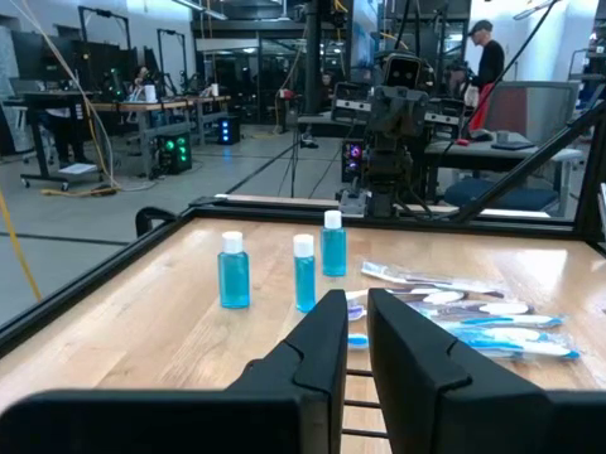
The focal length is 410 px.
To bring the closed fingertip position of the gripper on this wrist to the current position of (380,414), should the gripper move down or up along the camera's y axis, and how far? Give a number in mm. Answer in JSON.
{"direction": "down", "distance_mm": 132}

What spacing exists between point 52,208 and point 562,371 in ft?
14.035

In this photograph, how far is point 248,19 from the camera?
544.1 centimetres

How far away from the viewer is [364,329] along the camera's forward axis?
1.443ft

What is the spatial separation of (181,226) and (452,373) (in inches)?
28.90

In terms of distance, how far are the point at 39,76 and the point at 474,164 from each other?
14.782 feet

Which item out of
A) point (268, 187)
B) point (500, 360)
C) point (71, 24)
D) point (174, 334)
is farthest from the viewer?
point (71, 24)

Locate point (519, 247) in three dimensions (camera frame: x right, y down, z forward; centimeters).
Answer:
(36.0, 3.5, 66.5)

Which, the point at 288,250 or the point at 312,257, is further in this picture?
the point at 288,250

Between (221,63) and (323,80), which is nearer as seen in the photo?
(323,80)

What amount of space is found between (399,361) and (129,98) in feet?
17.107

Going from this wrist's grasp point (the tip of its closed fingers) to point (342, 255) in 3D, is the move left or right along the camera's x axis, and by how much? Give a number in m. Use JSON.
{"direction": "right", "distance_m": 0.040}

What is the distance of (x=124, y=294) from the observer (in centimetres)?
51.8

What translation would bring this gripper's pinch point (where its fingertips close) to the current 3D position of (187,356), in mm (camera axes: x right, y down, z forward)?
(-126, 106, 292)

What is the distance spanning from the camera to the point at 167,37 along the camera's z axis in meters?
5.331

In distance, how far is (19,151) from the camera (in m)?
5.462

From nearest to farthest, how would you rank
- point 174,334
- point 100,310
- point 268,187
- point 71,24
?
1. point 174,334
2. point 100,310
3. point 268,187
4. point 71,24

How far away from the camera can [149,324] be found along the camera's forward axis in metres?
0.453

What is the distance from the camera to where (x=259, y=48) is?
542.6 centimetres

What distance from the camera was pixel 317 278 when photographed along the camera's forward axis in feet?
1.832

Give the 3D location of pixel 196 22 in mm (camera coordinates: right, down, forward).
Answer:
(-1408, -2714, 5454)

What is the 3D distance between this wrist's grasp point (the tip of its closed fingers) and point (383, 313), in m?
0.021

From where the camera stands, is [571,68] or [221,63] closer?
[571,68]

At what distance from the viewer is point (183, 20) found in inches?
212.56

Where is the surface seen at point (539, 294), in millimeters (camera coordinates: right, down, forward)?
(306, 87, 515)

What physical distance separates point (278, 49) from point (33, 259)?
13.490 feet

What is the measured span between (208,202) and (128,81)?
467.4 cm
